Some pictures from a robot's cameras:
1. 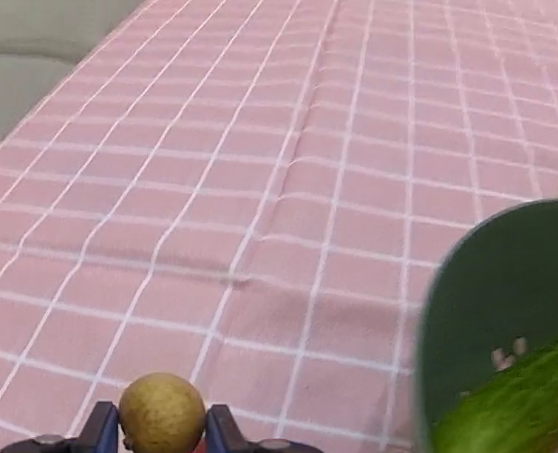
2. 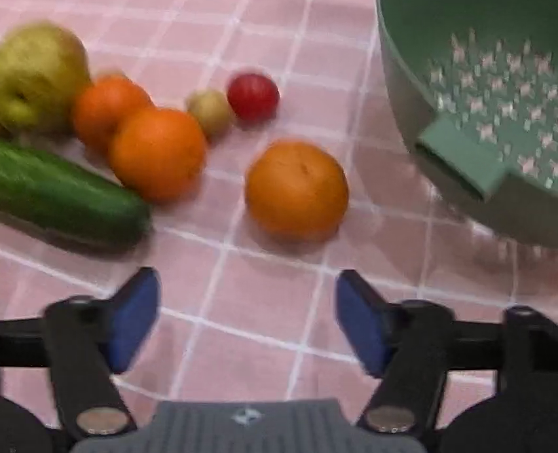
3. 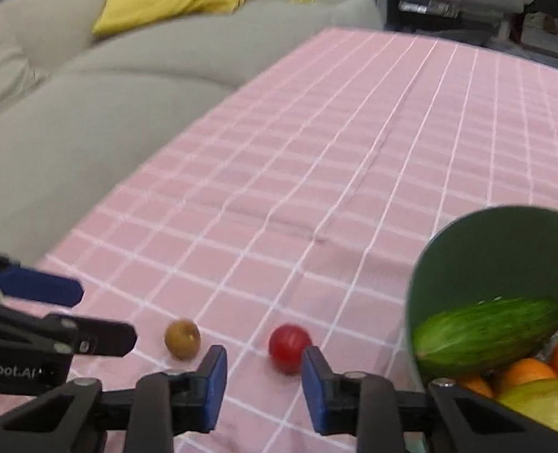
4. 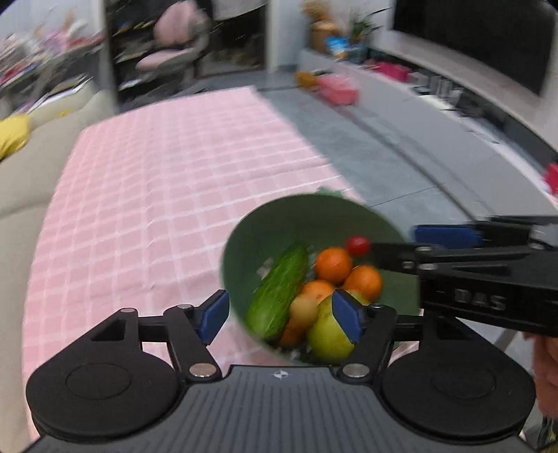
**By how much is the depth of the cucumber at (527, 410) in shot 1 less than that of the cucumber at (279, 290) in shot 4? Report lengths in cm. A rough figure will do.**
7

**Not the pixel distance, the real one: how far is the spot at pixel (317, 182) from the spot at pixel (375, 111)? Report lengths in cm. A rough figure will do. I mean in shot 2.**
9

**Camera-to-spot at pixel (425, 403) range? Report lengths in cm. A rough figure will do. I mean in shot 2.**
7

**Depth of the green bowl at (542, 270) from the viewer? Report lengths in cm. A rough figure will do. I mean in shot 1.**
23

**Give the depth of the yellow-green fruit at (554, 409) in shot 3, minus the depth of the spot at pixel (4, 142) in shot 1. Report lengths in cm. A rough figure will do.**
-30

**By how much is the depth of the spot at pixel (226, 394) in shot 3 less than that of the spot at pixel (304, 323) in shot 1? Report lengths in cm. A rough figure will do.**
4

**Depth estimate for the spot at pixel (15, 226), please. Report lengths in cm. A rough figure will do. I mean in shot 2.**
24

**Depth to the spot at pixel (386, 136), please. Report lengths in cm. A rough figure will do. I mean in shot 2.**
26

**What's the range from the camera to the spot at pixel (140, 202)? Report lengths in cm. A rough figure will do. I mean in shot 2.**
22

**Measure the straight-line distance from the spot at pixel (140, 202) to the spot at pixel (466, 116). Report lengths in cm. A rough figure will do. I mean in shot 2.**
19

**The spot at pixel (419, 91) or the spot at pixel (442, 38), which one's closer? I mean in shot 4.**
spot at pixel (442, 38)

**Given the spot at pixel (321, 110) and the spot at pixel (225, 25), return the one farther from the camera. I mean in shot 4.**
spot at pixel (225, 25)

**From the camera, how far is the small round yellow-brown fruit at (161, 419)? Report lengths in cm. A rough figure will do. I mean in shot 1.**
13

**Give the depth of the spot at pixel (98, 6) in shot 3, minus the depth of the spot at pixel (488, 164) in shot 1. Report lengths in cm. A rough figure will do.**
68

